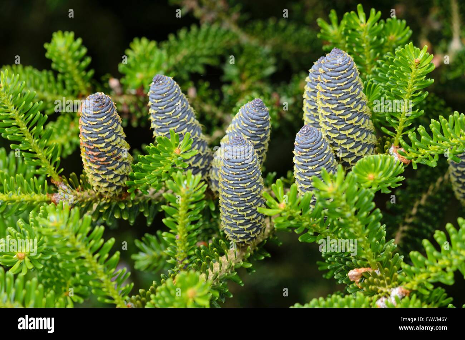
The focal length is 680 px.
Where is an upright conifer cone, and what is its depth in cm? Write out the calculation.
Location: (344, 108)
Endpoints: (332, 49), (355, 163)
Size in pixels = √((355 − 332)² + (163 − 49)²) = 116 px
True size ≈ 5.8 cm
Distance = focal length × true size / size in pixels = 680 × 5.8 / 116 = 34.0 cm
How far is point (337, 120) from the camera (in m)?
0.339
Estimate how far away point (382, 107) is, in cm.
35.0
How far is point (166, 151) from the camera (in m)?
0.329
